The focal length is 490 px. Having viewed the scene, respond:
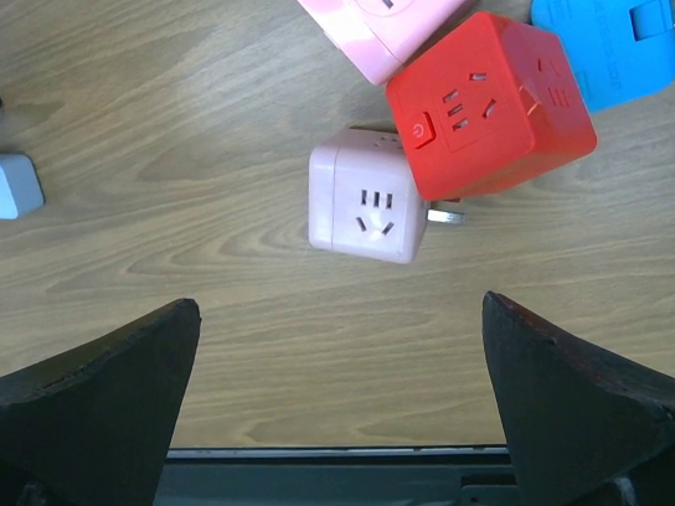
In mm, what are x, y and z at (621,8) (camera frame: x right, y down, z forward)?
(123, -107, 204)

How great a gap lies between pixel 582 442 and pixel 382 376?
0.280m

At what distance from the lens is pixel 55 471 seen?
0.081 metres

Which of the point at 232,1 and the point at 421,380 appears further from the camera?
the point at 421,380

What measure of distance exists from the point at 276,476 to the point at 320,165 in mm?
318

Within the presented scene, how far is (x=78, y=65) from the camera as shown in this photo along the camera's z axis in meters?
0.324

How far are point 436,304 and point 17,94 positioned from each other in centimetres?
32.6

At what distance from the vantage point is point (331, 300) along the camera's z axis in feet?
1.120

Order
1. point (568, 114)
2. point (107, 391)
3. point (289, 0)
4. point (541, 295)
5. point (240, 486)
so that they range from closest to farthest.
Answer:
point (107, 391)
point (568, 114)
point (289, 0)
point (541, 295)
point (240, 486)

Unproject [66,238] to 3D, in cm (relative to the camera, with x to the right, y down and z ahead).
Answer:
(-21.6, -1.1, 39.7)

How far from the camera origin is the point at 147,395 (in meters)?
0.114

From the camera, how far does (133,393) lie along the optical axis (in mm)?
107

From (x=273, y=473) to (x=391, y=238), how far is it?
11.60 inches

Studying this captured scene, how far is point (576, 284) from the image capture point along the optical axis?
282mm

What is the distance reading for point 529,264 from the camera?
0.286m

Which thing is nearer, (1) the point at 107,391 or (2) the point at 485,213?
(1) the point at 107,391

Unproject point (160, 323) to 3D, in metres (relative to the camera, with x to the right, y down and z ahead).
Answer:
(-0.044, 0.017, 0.123)

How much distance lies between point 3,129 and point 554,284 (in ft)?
1.316

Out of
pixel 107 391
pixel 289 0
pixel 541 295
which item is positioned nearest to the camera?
pixel 107 391

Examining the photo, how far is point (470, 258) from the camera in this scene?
29.5 centimetres

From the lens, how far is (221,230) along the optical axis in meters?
0.345

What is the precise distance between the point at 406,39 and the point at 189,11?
0.153 metres

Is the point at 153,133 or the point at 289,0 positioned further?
the point at 153,133
